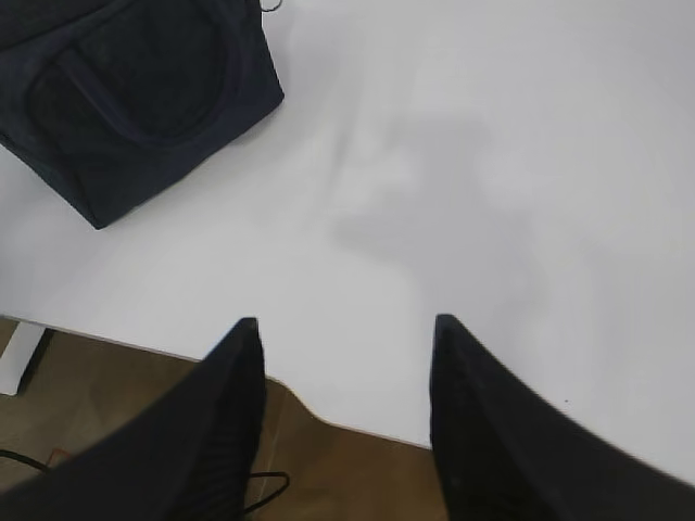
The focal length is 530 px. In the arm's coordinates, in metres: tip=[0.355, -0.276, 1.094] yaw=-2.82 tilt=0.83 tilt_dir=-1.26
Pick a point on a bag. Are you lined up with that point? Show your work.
Bag: pixel (124, 91)
Spot straight below the gripper: (329, 459)
Gap right in the picture ≈ -0.150 m
Gap up in the picture ≈ 0.228 m
Picture right, in the arm's axes = (cos(yaw), sin(yaw)) = (cos(-2.82), sin(-2.82)) = (-0.949, -0.316)
Picture up, in the arm's axes = (-sin(yaw), cos(yaw)) = (0.316, -0.949)
Move = gap right * picture right + gap up * picture up = -0.150 * (-0.949, -0.316) + 0.228 * (0.316, -0.949) = (0.214, -0.169) m
Goal = tip + move = (0.355, -0.276) + (0.214, -0.169) = (0.569, -0.445) m
Length of the move = sqrt(0.214^2 + (-0.169)^2) = 0.273 m
Lined up (within 0.02 m)? 0.273 >= 0.02, so no
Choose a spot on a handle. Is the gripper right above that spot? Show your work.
Handle: pixel (71, 60)
Spot straight below the gripper: (329, 459)
Gap right in the picture ≈ -0.179 m
Gap up in the picture ≈ 0.237 m
Picture right, in the arm's axes = (cos(yaw), sin(yaw)) = (cos(-2.82), sin(-2.82)) = (-0.949, -0.316)
Picture up, in the arm's axes = (-sin(yaw), cos(yaw)) = (0.316, -0.949)
Move = gap right * picture right + gap up * picture up = -0.179 * (-0.949, -0.316) + 0.237 * (0.316, -0.949) = (0.245, -0.168) m
Goal = tip + move = (0.355, -0.276) + (0.245, -0.168) = (0.600, -0.444) m
Length of the move = sqrt(0.245^2 + (-0.168)^2) = 0.297 m
Lined up (within 0.02 m)? 0.297 >= 0.02, so no
